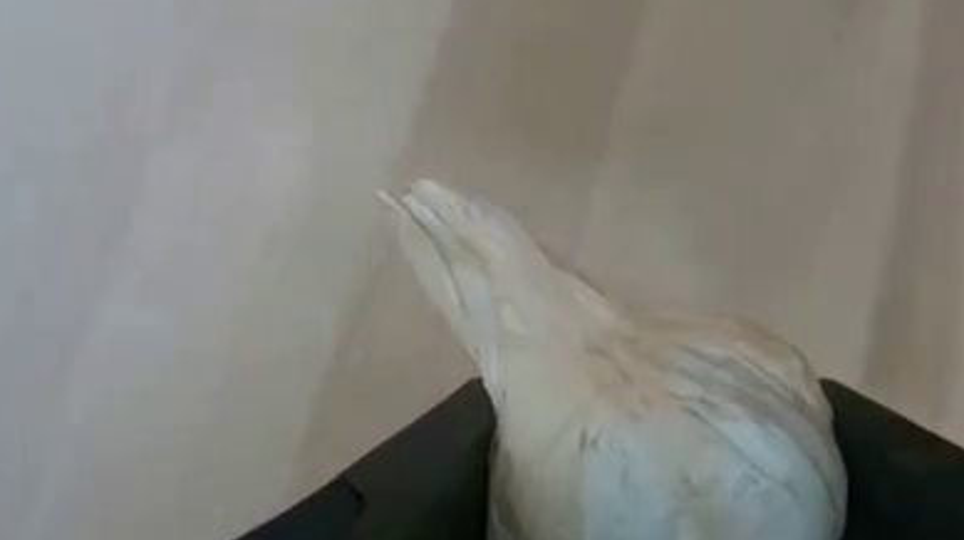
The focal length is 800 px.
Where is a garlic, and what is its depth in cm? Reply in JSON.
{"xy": [665, 501], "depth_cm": 8.1}
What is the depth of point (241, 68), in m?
0.173
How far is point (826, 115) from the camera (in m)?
0.229
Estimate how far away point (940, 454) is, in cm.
8.2
